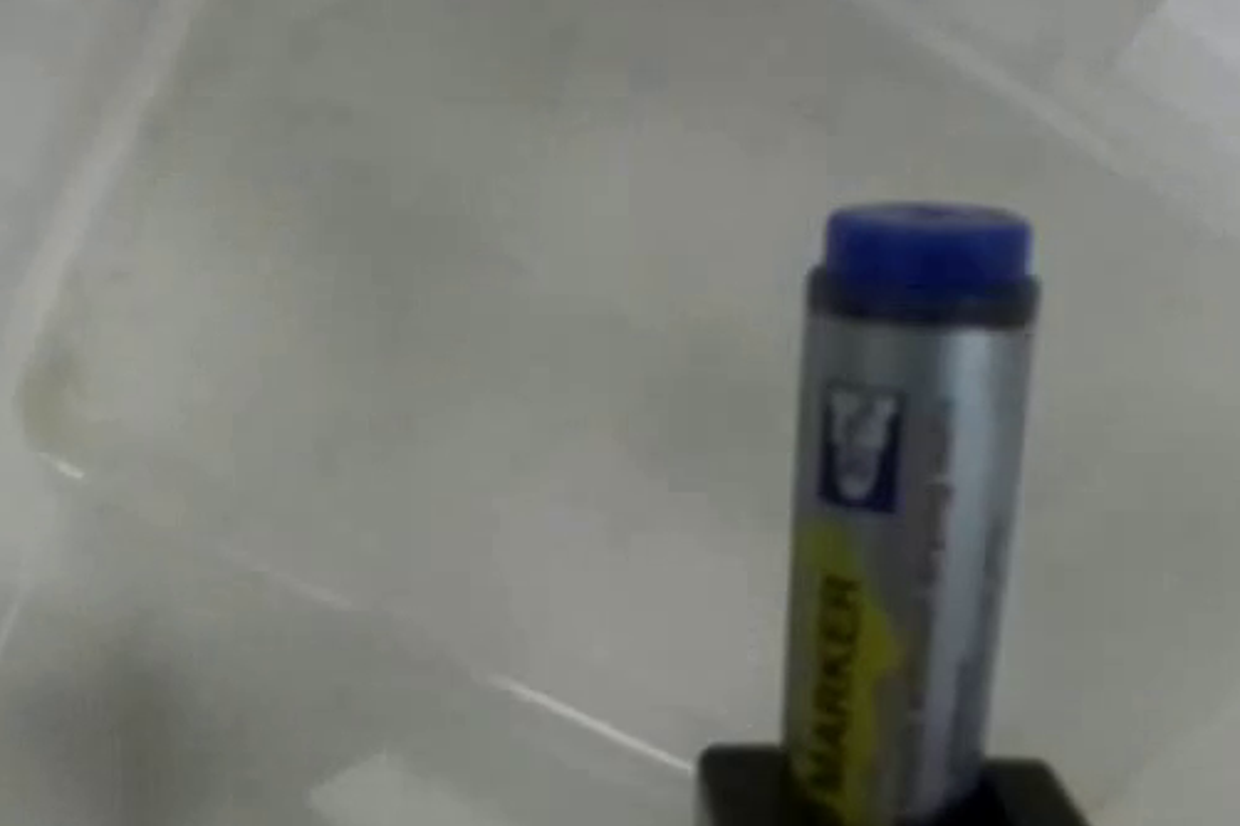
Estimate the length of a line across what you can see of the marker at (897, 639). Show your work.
Real span ~ 1.8 cm
Endpoints: (787, 628), (996, 650)
Apparent span = sqrt((996 - 787)**2 + (650 - 628)**2) = 210 px
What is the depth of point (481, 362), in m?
0.215
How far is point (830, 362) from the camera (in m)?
0.144
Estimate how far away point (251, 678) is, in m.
0.242
